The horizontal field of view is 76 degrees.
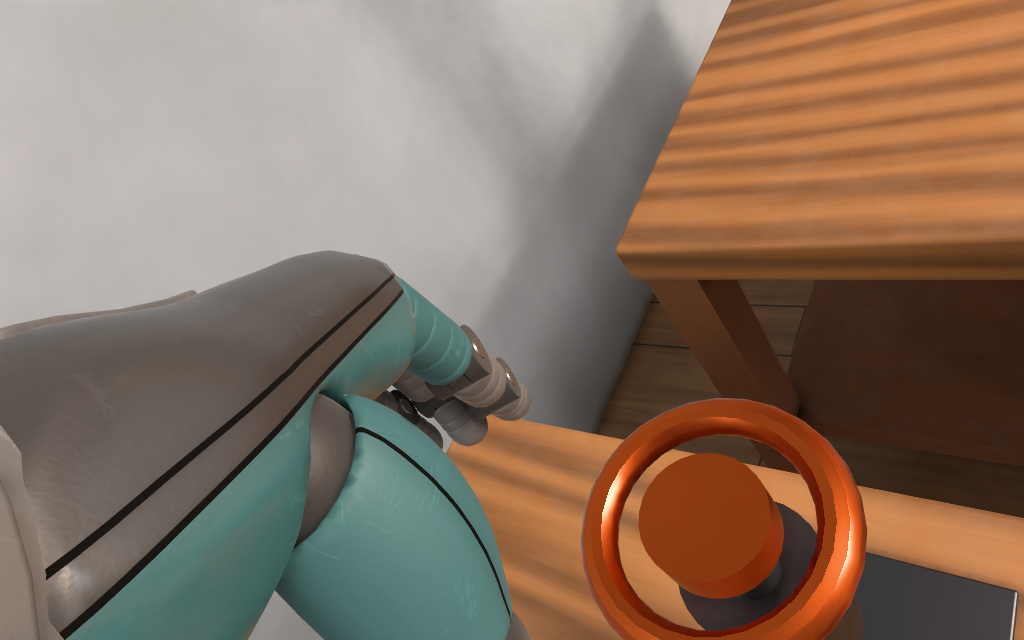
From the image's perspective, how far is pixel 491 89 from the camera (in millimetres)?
1250

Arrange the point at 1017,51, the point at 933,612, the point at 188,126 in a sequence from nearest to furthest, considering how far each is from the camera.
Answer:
1. the point at 933,612
2. the point at 1017,51
3. the point at 188,126

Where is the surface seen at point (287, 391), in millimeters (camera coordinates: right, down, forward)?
(-28, 9, 81)

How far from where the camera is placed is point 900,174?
0.61 metres

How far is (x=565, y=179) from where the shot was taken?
4.682 ft

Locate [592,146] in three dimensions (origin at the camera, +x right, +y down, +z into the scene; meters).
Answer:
(0.184, -0.397, 1.494)

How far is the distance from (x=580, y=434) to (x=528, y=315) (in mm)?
729

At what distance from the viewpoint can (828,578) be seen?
0.22m

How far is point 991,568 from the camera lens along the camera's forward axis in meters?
0.40

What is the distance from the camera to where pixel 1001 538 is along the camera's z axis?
0.41 m

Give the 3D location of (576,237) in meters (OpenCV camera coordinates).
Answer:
(0.145, -0.185, 1.465)

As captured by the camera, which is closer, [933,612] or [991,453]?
[933,612]

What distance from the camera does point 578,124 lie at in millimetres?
1453

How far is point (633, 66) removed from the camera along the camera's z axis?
160.4 centimetres

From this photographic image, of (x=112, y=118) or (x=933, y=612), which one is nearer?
(x=933, y=612)

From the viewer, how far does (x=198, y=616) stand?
6.2cm

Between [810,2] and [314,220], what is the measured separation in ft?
2.47

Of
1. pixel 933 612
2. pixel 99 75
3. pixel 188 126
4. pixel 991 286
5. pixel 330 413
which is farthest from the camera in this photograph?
pixel 991 286

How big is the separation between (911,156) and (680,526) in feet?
1.76

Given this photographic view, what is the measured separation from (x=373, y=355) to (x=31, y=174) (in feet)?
2.69

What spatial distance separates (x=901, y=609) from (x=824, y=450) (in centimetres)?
24.7

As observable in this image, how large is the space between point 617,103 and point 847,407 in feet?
2.96

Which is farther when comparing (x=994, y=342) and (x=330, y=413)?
(x=994, y=342)
